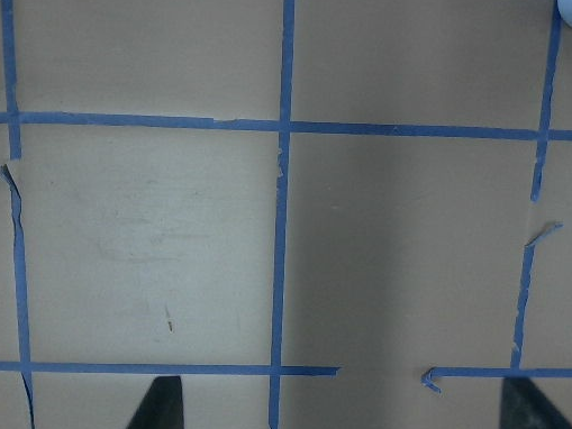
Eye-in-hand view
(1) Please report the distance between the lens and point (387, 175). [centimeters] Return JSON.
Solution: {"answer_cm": 48.2}
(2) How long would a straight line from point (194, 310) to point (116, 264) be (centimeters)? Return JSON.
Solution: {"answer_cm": 8.6}
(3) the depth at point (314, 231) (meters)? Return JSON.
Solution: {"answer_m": 0.492}
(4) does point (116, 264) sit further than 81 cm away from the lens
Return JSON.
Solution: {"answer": false}
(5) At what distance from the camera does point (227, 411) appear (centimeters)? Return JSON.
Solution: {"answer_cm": 52.9}
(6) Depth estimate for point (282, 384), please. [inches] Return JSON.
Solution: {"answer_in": 20.6}
